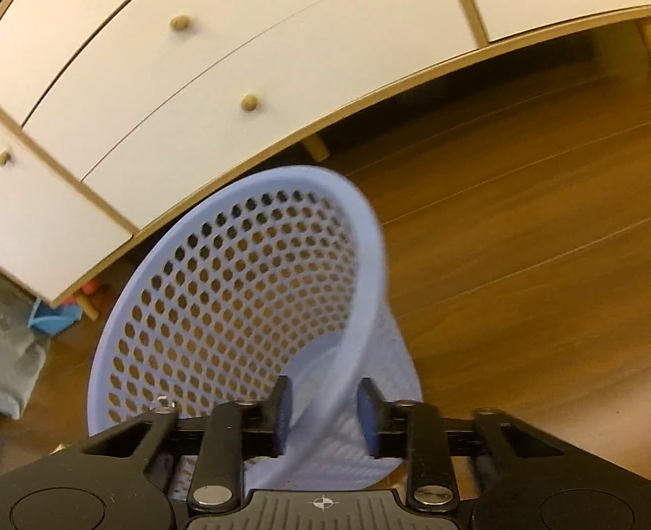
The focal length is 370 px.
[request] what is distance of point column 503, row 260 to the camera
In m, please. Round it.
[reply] 0.36
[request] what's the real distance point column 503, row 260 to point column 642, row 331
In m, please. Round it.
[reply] 0.16
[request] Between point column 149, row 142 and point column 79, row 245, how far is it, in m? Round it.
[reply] 0.29
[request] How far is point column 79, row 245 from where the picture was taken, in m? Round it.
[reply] 0.60
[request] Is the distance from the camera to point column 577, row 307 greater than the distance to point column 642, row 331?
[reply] Yes.
